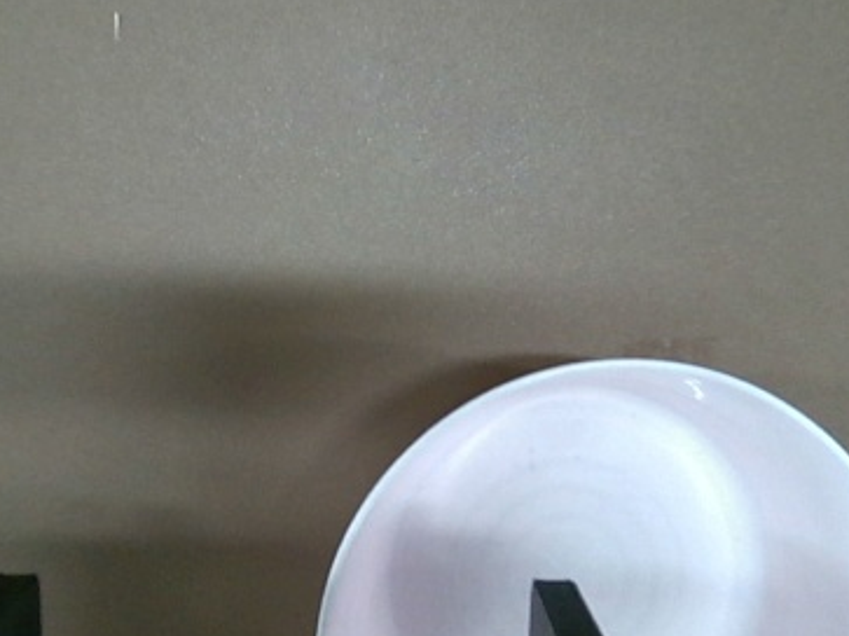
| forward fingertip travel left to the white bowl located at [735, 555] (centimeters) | 5.0 |
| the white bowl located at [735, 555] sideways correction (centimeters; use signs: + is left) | -10.4 |
